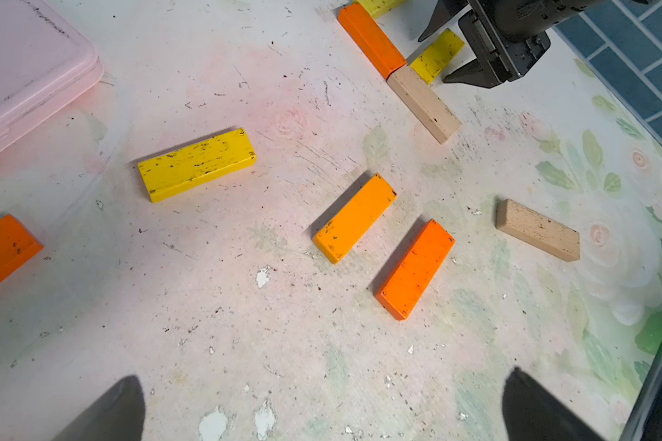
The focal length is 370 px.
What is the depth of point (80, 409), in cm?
23.2
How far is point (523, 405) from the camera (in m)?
0.082
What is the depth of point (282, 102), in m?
0.353
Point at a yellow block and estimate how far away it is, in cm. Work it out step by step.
Location: (220, 155)
Opposite edges: (144, 183), (250, 144)
Apparent size = √((250 − 144)² + (183 − 144)²) = 113 px
Actual size ≈ 8.6 cm
Distance = focal length × actual size / apparent size = 370 × 8.6 / 113 = 28.2 cm
